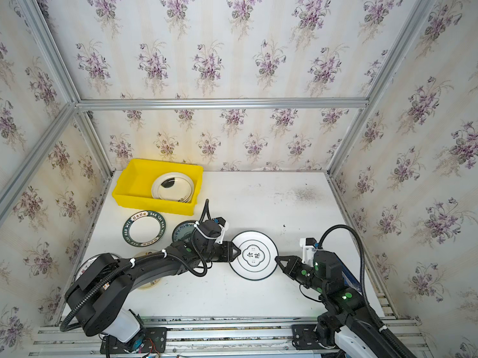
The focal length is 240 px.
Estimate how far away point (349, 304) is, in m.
0.58
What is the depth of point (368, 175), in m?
1.03
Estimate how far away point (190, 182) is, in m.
1.13
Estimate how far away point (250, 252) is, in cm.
84.5
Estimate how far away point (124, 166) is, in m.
1.24
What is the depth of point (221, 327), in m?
0.77
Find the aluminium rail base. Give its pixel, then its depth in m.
(224, 343), 0.741 m
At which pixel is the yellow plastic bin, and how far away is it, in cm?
(165, 187), 111.4 cm
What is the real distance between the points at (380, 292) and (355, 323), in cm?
43.1
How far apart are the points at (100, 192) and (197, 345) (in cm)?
85.7
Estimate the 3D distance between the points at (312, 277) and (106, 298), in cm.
55.0
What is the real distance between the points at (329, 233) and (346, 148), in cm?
64.1
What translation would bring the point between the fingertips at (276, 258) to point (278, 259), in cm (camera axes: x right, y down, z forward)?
0.4, 0.2, -1.3
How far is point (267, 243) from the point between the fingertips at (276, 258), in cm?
6.0
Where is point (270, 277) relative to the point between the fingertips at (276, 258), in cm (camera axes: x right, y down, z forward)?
-2.8, 5.3, -3.8
